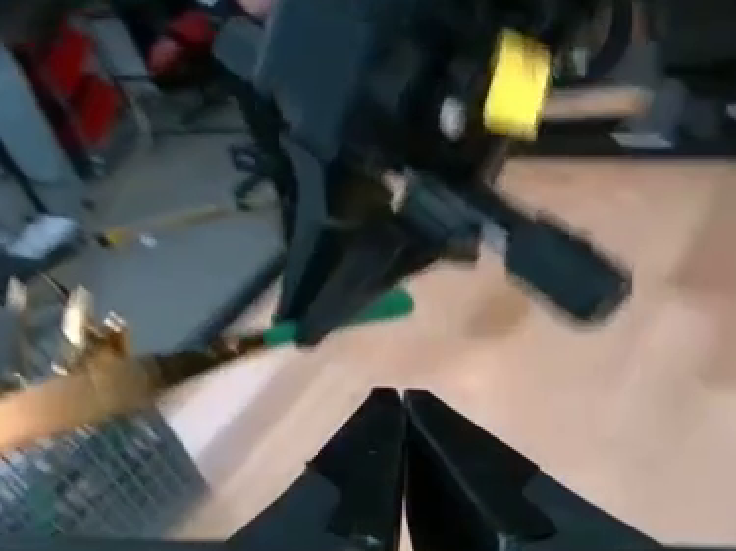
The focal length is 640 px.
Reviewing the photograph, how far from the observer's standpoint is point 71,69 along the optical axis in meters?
3.68

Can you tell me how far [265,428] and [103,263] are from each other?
8.987ft

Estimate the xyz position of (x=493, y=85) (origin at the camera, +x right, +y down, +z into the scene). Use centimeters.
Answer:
(3.6, -5.4, 18.9)

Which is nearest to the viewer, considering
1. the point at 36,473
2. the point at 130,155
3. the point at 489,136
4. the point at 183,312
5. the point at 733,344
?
the point at 489,136

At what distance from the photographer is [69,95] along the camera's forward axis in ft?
12.11

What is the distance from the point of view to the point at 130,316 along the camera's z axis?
8.227 ft

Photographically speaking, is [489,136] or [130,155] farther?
[130,155]

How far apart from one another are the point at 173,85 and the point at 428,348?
4157 millimetres

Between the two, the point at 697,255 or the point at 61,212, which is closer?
the point at 697,255

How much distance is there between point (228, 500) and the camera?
470 mm

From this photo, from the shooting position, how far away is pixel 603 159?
72.2 cm

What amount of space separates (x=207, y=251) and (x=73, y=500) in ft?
7.92

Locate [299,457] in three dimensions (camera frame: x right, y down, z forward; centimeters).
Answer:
(-5.4, 14.3, 48.7)

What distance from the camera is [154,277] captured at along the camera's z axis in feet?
8.92

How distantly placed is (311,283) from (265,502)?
0.901 ft

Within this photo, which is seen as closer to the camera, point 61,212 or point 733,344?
point 733,344

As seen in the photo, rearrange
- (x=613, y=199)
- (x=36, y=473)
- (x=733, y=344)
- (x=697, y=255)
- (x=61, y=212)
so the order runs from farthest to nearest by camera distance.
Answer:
(x=61, y=212), (x=613, y=199), (x=697, y=255), (x=733, y=344), (x=36, y=473)

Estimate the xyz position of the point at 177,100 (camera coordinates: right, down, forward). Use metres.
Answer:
(-1.286, -1.169, 4.256)

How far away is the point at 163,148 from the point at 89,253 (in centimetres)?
117.8

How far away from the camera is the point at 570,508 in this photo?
66 millimetres

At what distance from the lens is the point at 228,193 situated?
316.6 cm

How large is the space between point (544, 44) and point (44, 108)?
3.97 m

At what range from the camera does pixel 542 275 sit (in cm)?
19.3
